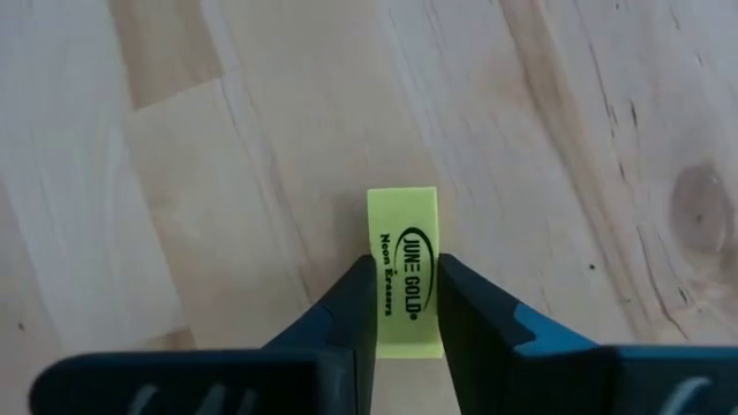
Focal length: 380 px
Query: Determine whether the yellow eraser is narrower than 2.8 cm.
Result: yes
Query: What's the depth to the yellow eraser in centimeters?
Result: 8.9
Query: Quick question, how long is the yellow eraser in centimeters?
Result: 4.2
